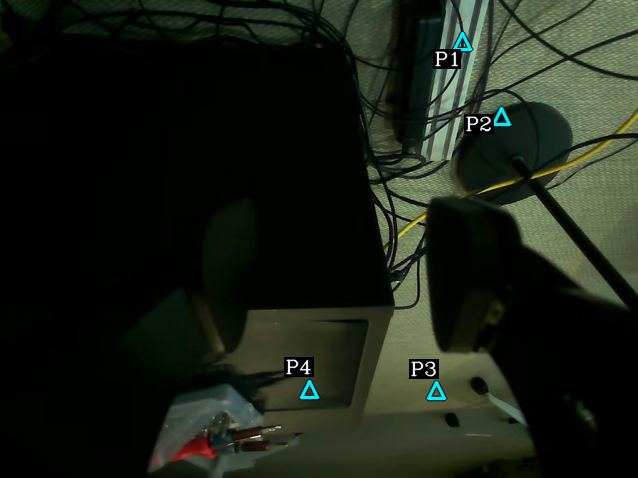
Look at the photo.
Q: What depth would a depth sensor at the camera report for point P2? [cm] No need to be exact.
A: around 66 cm
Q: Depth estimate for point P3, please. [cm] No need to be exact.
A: around 155 cm
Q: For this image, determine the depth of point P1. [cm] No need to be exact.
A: around 49 cm
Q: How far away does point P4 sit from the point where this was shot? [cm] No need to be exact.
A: around 32 cm
